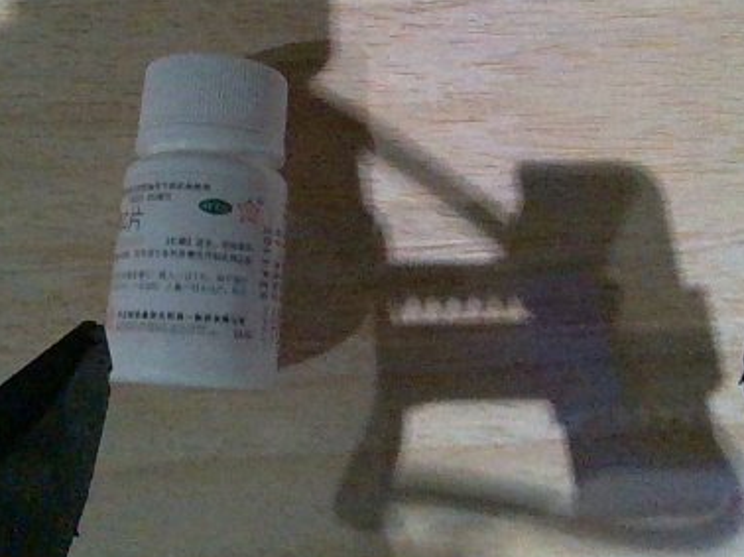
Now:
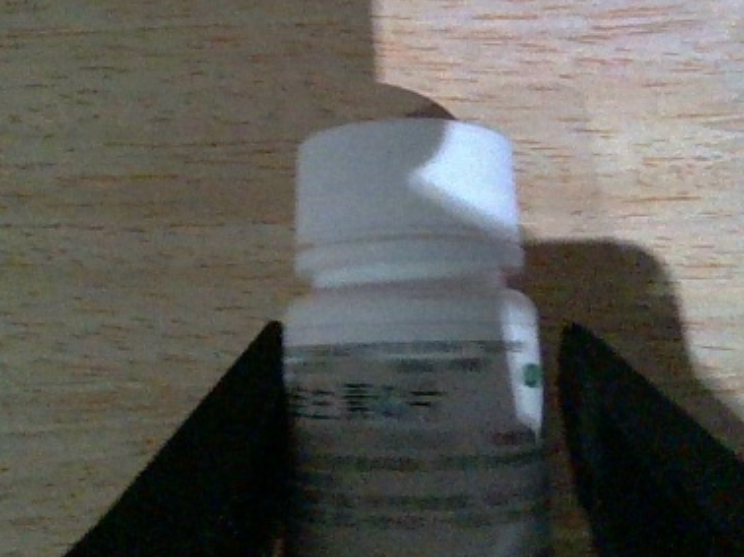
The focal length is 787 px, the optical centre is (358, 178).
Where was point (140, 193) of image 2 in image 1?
[105, 117]
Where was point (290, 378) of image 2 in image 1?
on the gripper
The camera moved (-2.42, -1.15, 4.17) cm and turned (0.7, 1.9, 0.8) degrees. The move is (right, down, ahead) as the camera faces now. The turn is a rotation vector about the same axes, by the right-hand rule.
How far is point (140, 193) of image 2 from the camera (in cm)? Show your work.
Match in image 1: (105, 117)
Lens distortion: small
Corrected for the turn = (105, 117) rotated by (-0.7, -1.9, -0.8) degrees = (75, 130)
Parallax in x = 75 - 140 = -65 px
Pixels from centre = 75 - 358 = -283 px
Depth = (focal length * move right - pixels from centre * move ahead) / parallax = (787 * (-2.42) - (-283) * 4.17) / (-65) = (-1904.54 - (-1180.11)) / (-65) = -724.43 / (-65) = 11.1 cm
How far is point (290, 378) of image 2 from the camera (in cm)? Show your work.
Match in image 1: it moves with the camera, so can't triangulate
Depth ≈ 8.5 cm
